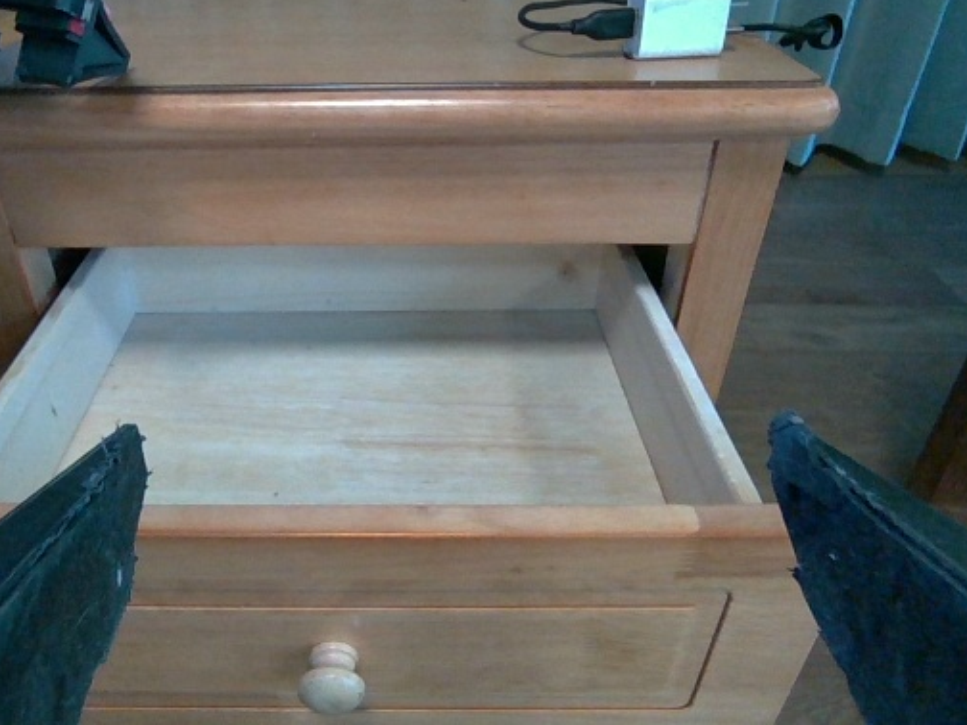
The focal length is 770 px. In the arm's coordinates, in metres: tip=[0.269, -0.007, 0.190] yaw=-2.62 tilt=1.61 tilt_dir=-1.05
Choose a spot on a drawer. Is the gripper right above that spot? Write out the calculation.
Drawer: at (344, 530)
Where the gripper would land: below the image
Error right in the image ≈ -0.025 m
Error up in the image ≈ 0.113 m
Image right, in the arm's axes = (cos(yaw), sin(yaw)) = (cos(-2.62), sin(-2.62)) = (-0.867, -0.498)
Image up, in the arm's axes = (-sin(yaw), cos(yaw)) = (0.498, -0.867)
Move = error right * image right + error up * image up = -0.025 * (-0.867, -0.498) + 0.113 * (0.498, -0.867) = (0.078, -0.086) m
Goal = tip + move = (0.269, -0.007) + (0.078, -0.086) = (0.347, -0.093) m
Length of the move = sqrt(0.078^2 + (-0.086)^2) = 0.116 m
Lined up (within 0.02 m)? 0.116 >= 0.02, so no
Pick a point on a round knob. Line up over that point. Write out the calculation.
Round knob: at (332, 679)
Where the gripper would land: below the image
Error right in the image ≈ -0.032 m
Error up in the image ≈ 0.099 m
Image right, in the arm's axes = (cos(yaw), sin(yaw)) = (cos(-2.62), sin(-2.62)) = (-0.867, -0.498)
Image up, in the arm's axes = (-sin(yaw), cos(yaw)) = (0.498, -0.867)
Move = error right * image right + error up * image up = -0.032 * (-0.867, -0.498) + 0.099 * (0.498, -0.867) = (0.077, -0.070) m
Goal = tip + move = (0.269, -0.007) + (0.077, -0.070) = (0.346, -0.077) m
Length of the move = sqrt(0.077^2 + (-0.070)^2) = 0.104 m
Lined up to begin with (within 0.02 m)? 0.104 >= 0.02, so no
